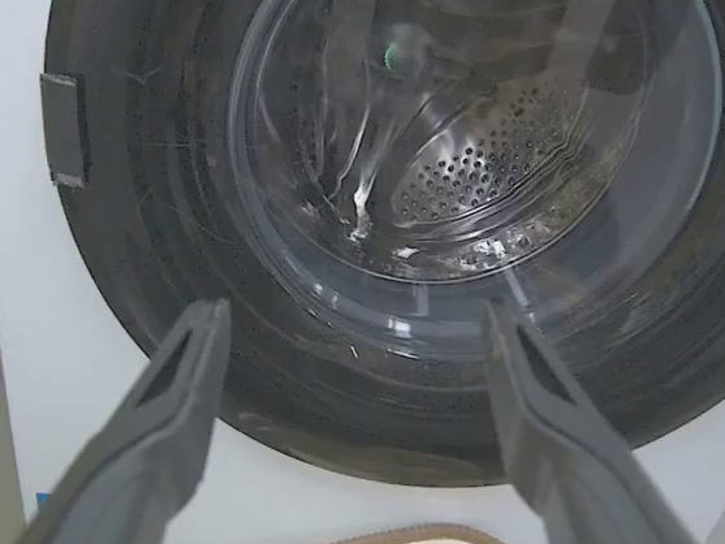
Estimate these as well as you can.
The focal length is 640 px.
(1) Which is at less depth: the spot at pixel (258, 458) or the door at pixel (478, 116)?
Solution: The door at pixel (478, 116).
(2) For the log: distance between the spot at pixel (271, 108) and the spot at pixel (300, 150)? A rough figure will do. Don't use digits.
Solution: Four centimetres.
(3) distance from camera to the spot at pixel (123, 314)? A rough figure will do. Don't use digits.
Solution: Forty-two centimetres.
(4) Estimate the distance between the camera and the spot at pixel (300, 150). A rough figure will do. Don't use digits.
Solution: Forty-four centimetres.
(5) How far is the spot at pixel (115, 210) away from the door at pixel (478, 116)? A rough figure will do. Don't use digits.
Solution: Twenty-five centimetres.
(6) What's the camera's distance to the spot at pixel (115, 210)? A rough figure will do. Don't use digits.
Solution: Thirty-nine centimetres.
(7) Which is closer: the spot at pixel (333, 299), the spot at pixel (271, 108)?
Solution: The spot at pixel (271, 108).
